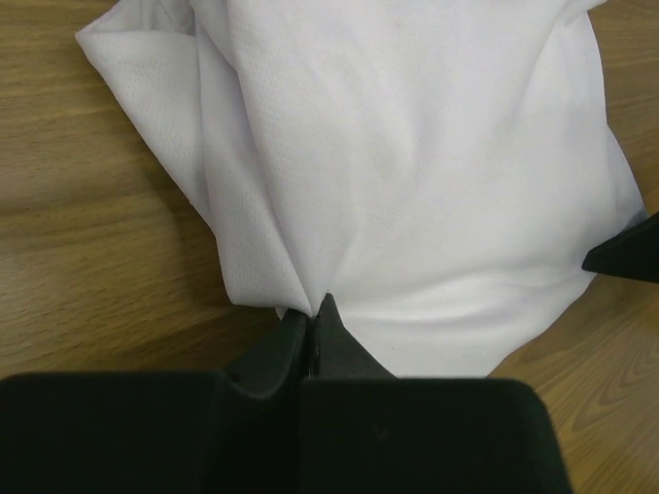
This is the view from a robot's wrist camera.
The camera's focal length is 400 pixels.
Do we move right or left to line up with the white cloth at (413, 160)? right
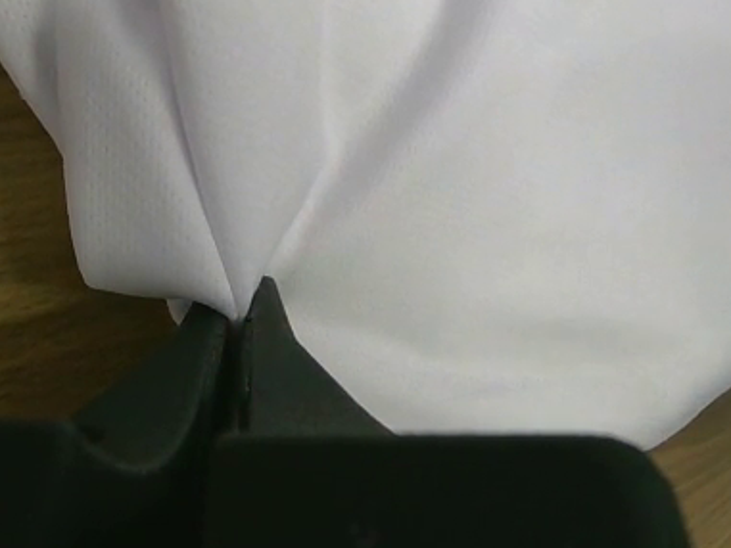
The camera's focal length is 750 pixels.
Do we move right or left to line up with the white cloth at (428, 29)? right
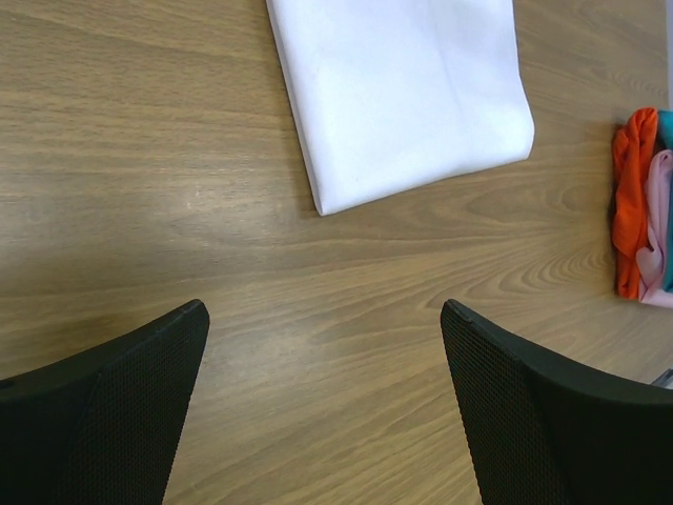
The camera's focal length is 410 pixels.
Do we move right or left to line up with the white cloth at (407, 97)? right
